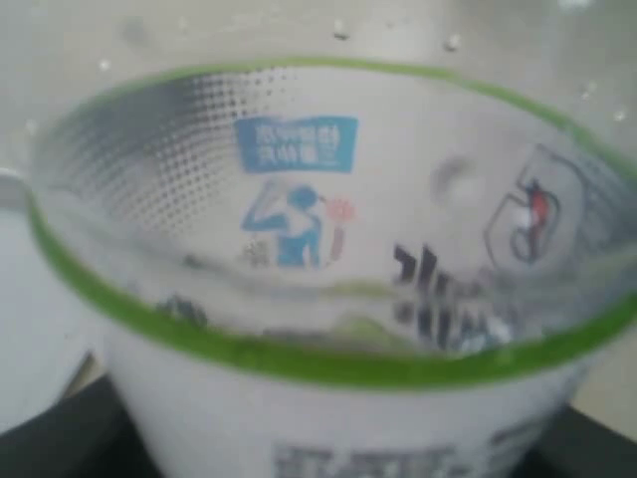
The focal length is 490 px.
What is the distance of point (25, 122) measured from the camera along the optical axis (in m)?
0.30

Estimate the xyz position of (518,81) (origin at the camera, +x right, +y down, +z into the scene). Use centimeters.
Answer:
(14.5, -9.8, 35.5)

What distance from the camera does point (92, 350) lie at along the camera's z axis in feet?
0.64

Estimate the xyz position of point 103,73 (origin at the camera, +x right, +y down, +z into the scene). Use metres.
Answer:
(-0.148, -0.100, 0.343)

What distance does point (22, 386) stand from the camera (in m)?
0.18

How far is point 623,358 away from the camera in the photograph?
200 mm

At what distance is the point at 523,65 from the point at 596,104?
61 millimetres

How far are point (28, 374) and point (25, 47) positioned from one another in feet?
0.92

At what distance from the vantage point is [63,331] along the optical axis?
199mm

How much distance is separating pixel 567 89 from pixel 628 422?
0.24 metres

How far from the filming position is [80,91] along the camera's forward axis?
32.6 cm

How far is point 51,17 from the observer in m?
0.40

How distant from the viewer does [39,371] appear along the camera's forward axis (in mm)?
186

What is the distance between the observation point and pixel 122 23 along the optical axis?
0.39 metres

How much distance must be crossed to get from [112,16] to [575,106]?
0.36 meters

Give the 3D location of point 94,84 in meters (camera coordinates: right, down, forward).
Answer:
(-0.150, -0.089, 0.332)

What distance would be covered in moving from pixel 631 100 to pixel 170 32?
0.34 m
